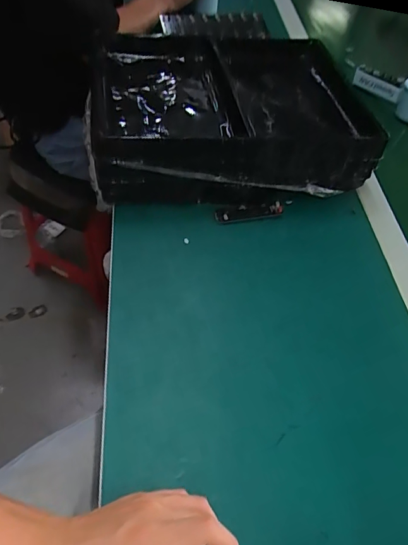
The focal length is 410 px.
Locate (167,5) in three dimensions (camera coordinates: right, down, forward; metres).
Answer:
(-0.067, -0.494, 0.766)

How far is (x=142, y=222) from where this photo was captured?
51.4 centimetres

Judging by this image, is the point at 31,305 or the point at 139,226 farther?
the point at 31,305

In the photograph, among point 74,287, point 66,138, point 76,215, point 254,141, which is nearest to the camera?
point 254,141

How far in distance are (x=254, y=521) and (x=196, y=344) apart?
169 millimetres

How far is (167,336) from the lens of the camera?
43.7 centimetres

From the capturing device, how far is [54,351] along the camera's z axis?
45.64 inches

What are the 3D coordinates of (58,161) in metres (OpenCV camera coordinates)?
(-0.321, -0.244, 0.912)

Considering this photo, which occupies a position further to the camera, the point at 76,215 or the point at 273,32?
the point at 76,215

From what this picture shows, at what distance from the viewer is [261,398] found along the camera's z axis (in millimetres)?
406

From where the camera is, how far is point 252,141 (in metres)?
0.490

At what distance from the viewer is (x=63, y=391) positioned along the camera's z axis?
1.117 meters

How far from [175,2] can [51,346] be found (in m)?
0.893

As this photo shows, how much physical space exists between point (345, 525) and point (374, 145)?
43.1cm

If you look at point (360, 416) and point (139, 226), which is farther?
point (139, 226)

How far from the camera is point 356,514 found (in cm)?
35.4

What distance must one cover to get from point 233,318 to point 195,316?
42 mm

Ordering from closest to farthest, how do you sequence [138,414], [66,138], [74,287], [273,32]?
[138,414] < [273,32] < [66,138] < [74,287]

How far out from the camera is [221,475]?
1.199 feet

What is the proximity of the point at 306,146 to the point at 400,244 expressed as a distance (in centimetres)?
18.4

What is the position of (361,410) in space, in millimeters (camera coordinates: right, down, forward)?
(151, 132, 397)

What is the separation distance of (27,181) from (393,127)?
79.6 cm

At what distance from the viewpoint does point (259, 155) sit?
19.92 inches
